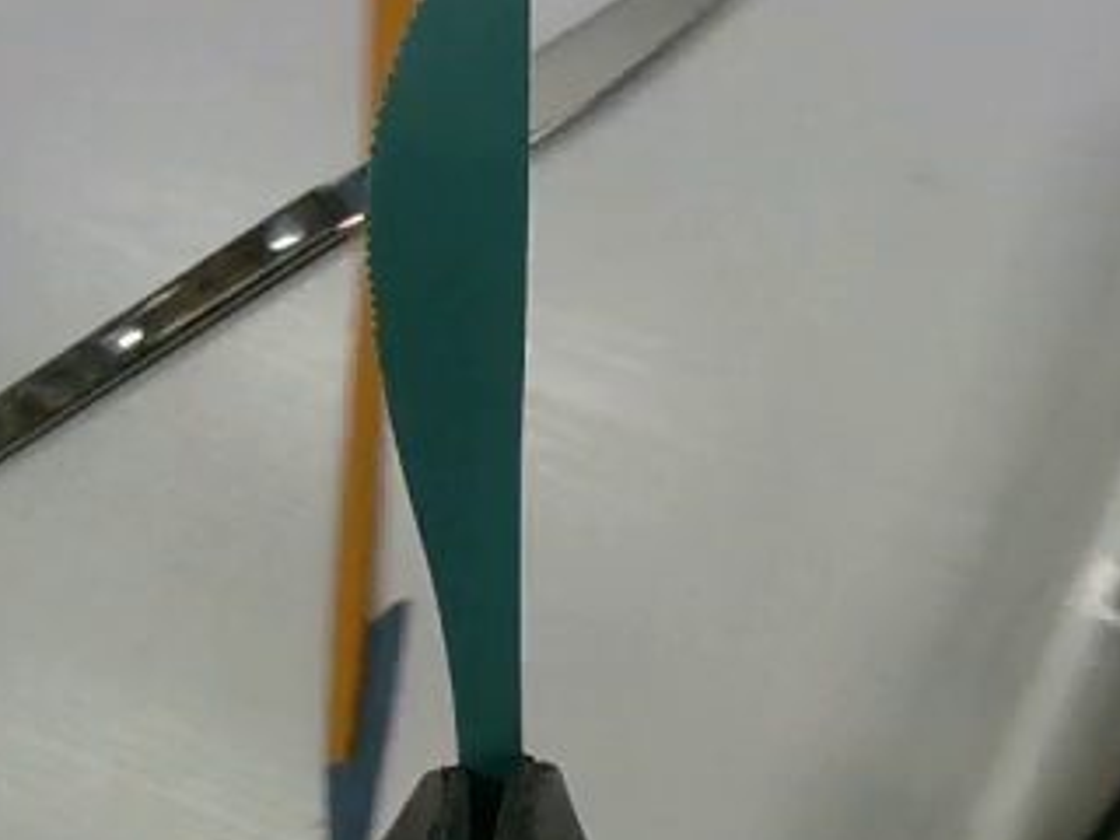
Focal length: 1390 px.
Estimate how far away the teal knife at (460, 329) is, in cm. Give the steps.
Actual size ≈ 1.4 cm
Opposite edges: (378, 329), (521, 330)
Size in pixels = √((521 − 378)² + (330 − 329)²) = 143 px
Distance from the camera = focal length × actual size ÷ size in pixels = 1390 × 1.4 ÷ 143 = 13.6 cm
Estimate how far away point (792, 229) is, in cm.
29.5
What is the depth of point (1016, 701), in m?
0.292
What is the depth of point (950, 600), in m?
0.294
